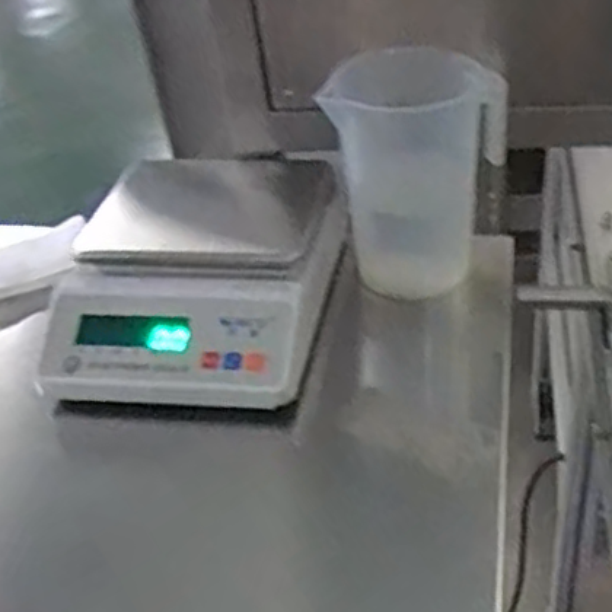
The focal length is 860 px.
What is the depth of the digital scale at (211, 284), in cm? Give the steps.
Endpoints: (55, 288), (329, 288)
True size ≈ 21.4 cm
Apparent size = 329 − 55 = 274 px
Distance from the camera = focal length × true size ÷ apparent size = 860 × 21.4 ÷ 274 = 67.2 cm
